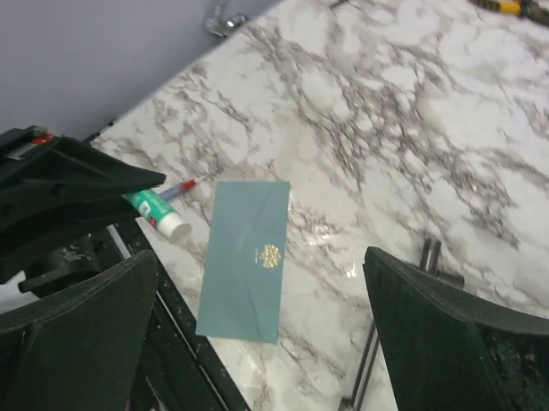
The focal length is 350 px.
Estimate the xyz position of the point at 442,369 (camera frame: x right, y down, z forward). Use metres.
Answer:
(0.039, 0.038, 0.080)

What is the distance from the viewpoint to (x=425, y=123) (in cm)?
50.4

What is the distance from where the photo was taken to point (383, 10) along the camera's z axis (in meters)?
0.59

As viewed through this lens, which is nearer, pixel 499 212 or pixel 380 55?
pixel 499 212

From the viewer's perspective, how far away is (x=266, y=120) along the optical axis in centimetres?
55.5

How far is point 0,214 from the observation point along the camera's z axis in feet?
0.60

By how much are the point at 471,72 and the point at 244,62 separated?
0.36 meters

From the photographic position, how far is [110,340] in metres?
0.10

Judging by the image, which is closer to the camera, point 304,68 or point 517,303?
point 517,303

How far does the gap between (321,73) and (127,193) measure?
40.9 centimetres

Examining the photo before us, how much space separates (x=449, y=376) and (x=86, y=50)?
0.64m

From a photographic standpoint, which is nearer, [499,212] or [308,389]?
[308,389]

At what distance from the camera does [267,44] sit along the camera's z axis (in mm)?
608

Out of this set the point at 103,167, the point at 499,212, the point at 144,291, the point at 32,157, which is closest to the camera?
the point at 144,291

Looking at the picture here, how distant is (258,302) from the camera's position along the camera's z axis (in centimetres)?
46.0

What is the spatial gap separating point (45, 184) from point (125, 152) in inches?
16.03

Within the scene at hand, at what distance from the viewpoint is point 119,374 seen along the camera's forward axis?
11.0 centimetres

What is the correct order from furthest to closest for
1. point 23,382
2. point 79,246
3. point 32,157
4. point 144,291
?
point 79,246, point 32,157, point 144,291, point 23,382

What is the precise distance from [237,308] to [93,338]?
380mm

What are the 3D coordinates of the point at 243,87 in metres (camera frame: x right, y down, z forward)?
(-0.052, -0.196, 0.586)

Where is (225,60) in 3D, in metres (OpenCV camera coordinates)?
(-0.086, -0.253, 0.613)

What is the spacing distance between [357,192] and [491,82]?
25.6 cm

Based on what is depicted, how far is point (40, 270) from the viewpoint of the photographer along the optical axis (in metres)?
0.36
